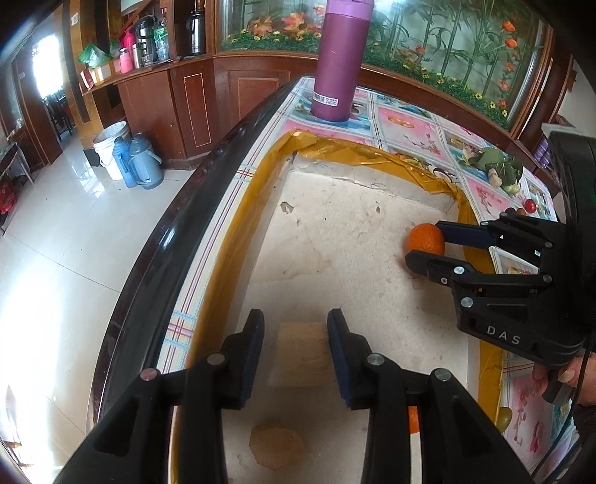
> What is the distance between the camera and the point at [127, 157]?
The point at [127, 157] appears at a camera distance of 102.3 centimeters.
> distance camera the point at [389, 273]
From the viewpoint of this photo, the point at [389, 273] is 16.8 centimeters away.
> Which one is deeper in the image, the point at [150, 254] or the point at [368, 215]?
When the point at [368, 215] and the point at [150, 254] are compared by camera distance, the farther is the point at [368, 215].
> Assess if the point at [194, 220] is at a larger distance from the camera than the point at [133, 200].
no
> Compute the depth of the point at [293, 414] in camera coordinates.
Along the camera's viewing axis, the point at [293, 414] is 11.2 centimeters out.
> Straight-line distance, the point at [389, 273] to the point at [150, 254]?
Measured point to point, the point at [389, 273] and the point at [150, 254] are 19.3 centimeters apart.
